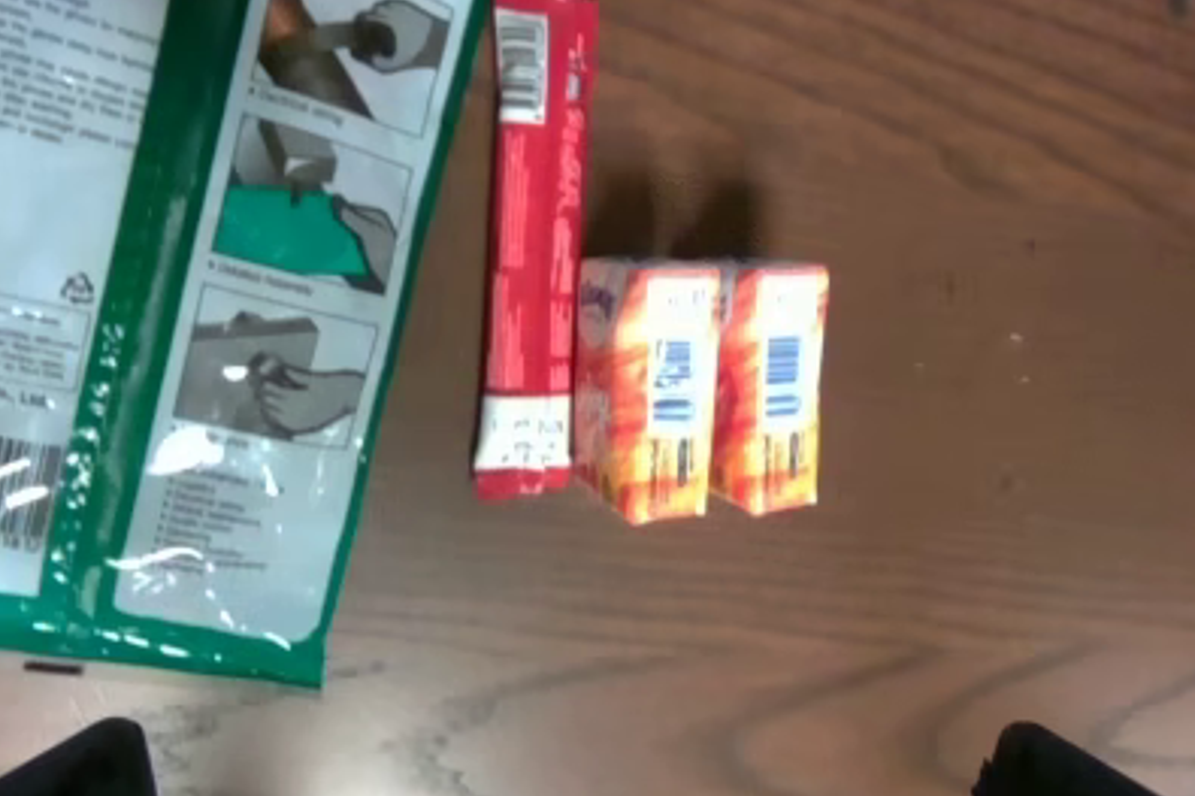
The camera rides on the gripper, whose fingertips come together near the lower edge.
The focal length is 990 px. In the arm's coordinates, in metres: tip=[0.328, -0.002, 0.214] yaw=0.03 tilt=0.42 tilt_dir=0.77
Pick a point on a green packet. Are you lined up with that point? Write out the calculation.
Green packet: pixel (204, 43)
Where the gripper would land: (333, 422)
Error right in the image ≈ -0.032 m
Error up in the image ≈ 0.104 m
Image right, in the arm's axes = (cos(yaw), sin(yaw)) = (cos(0.03), sin(0.03)) = (1.000, 0.030)
Image up, in the arm's axes = (-sin(yaw), cos(yaw)) = (-0.030, 1.000)
Move = error right × image right + error up × image up = -0.032 × (1.000, 0.030) + 0.104 × (-0.030, 1.000) = (-0.035, 0.103) m
New position = tip + move = (0.328, -0.002) + (-0.035, 0.103) = (0.293, 0.101) m
Length of the move = √((-0.035)² + 0.103²) = 0.109 m
Lined up (within 0.02 m)? 0.109 ≥ 0.02, so no
